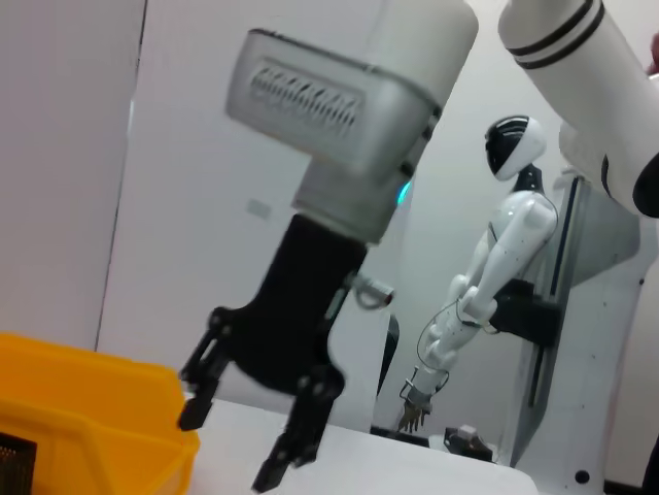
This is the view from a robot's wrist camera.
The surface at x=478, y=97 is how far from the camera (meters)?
I'd say 2.52 m.
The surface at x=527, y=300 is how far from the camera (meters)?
I'd say 2.02 m.
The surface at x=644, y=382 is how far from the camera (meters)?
I'd say 2.62 m.
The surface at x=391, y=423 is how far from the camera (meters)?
I'd say 2.21 m.
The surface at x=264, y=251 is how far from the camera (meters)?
I'd say 0.86 m.
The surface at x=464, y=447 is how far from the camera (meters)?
I'd say 2.06 m.
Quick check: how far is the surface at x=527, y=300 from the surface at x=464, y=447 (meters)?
Looks like 0.52 m.
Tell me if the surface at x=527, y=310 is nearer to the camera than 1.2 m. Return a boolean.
false
